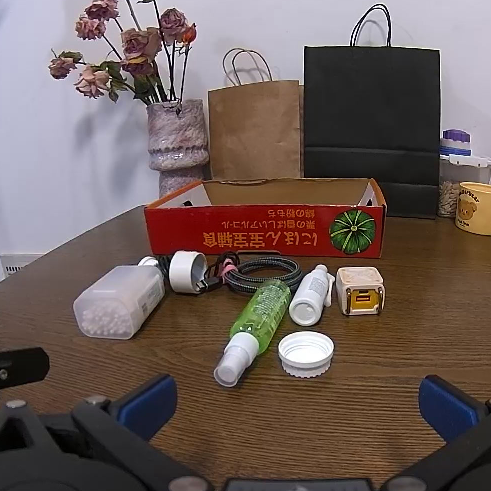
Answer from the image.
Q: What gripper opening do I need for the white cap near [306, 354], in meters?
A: 0.041
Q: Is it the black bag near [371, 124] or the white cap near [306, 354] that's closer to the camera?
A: white cap
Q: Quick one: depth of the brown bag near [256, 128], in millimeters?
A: 717
